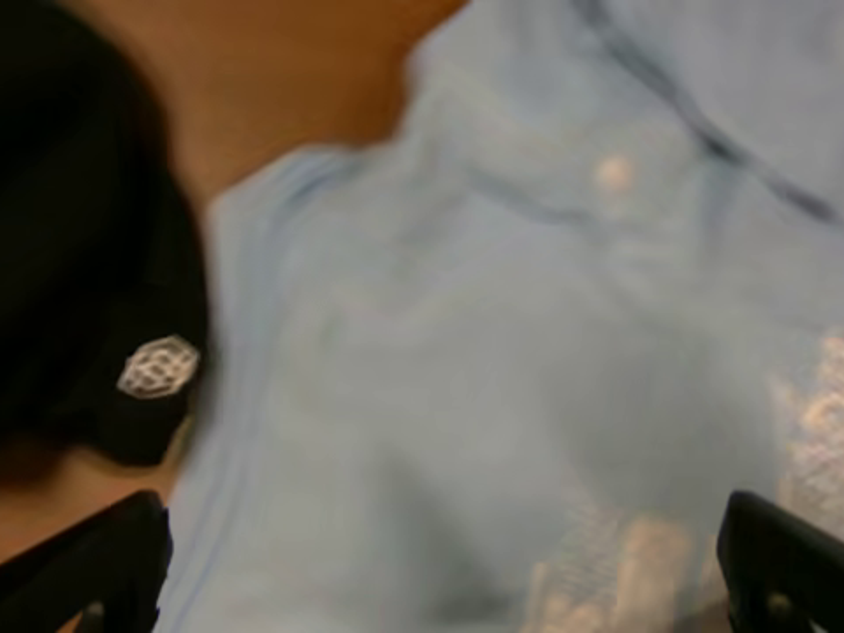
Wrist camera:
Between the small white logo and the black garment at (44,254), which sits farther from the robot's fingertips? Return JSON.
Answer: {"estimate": "black garment"}
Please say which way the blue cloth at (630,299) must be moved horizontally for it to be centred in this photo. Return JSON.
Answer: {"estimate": "left"}
